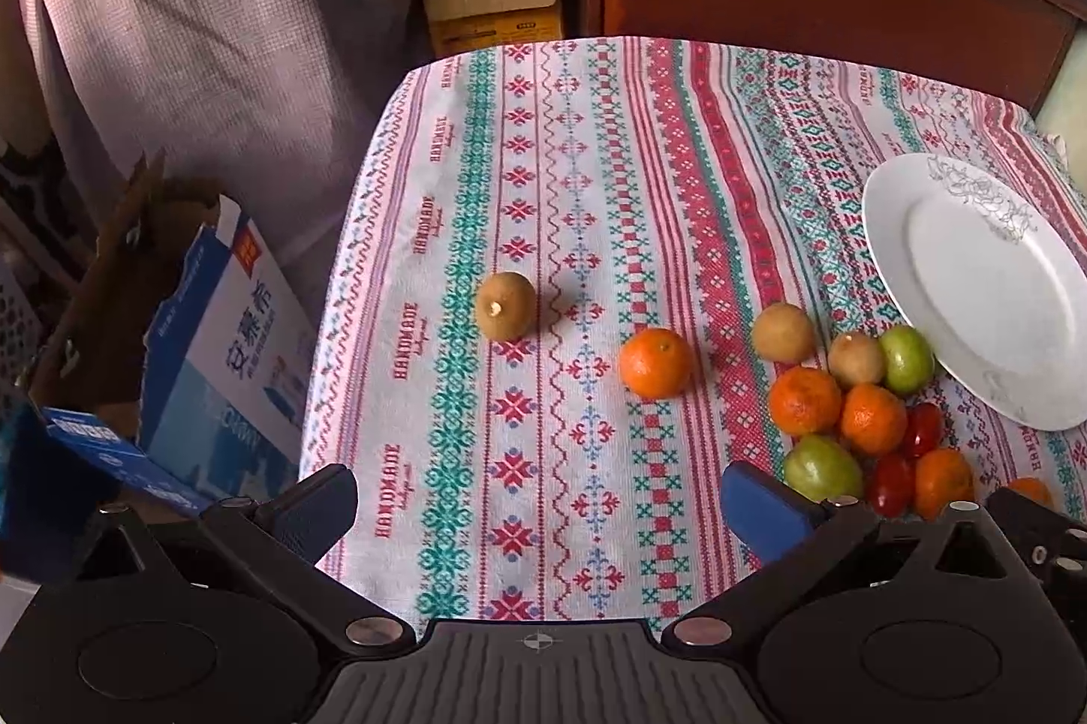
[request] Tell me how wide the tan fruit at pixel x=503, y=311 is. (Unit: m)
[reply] 0.027 m.
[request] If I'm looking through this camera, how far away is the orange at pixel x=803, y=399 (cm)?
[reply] 20.9 cm.
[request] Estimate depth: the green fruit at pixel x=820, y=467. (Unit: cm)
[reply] 19.4 cm.
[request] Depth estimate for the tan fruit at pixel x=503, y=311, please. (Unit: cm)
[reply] 23.8 cm.
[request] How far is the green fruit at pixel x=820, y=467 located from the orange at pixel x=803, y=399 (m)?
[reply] 0.029 m.
